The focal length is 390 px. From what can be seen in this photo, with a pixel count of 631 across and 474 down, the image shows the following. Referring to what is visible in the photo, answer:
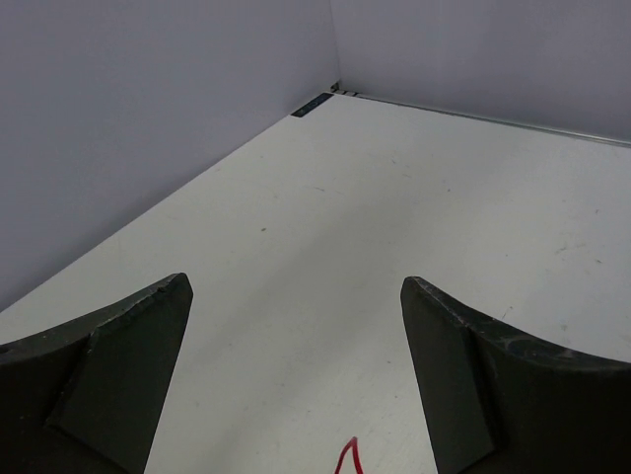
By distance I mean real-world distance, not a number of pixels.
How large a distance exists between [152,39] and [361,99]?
40.7cm

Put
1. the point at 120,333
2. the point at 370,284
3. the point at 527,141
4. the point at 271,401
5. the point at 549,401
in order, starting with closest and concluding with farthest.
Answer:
the point at 549,401 → the point at 120,333 → the point at 271,401 → the point at 370,284 → the point at 527,141

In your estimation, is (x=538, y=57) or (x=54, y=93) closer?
(x=54, y=93)

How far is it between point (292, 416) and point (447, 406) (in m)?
0.293

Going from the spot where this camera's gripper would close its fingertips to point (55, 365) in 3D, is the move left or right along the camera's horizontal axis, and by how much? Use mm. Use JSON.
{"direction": "left", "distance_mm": 43}

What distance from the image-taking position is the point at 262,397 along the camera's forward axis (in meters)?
0.382

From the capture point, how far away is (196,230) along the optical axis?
0.590m

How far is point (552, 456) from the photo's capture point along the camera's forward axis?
0.204 feet

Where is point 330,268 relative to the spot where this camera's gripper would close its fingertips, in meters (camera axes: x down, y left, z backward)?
(0.017, -0.034, -0.334)

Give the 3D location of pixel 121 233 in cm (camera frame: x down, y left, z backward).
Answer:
(-1.2, 30.1, -62.2)

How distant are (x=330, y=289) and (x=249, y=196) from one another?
0.244m

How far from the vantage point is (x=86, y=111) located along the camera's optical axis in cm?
53.9

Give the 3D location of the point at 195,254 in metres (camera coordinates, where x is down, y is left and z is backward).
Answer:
(0.019, 0.160, -0.552)

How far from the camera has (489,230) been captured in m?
0.476

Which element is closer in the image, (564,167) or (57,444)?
(57,444)

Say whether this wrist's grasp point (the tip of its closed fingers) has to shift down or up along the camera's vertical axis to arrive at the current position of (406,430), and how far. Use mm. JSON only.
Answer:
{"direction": "down", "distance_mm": 148}

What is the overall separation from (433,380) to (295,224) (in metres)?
0.449

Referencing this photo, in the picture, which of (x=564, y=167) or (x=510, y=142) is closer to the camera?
(x=564, y=167)

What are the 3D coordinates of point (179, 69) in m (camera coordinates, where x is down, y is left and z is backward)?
(-0.273, 0.205, -0.615)

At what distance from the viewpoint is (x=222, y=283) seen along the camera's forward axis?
502mm

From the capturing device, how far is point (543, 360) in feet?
0.220

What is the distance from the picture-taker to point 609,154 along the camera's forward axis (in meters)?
0.529

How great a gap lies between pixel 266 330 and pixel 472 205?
0.312 m

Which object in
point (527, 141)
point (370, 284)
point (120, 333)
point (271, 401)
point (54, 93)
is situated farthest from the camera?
point (527, 141)

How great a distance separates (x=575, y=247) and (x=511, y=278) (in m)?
0.088

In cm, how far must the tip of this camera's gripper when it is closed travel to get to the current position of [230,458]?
27.4

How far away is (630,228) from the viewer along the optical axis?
43.6 centimetres
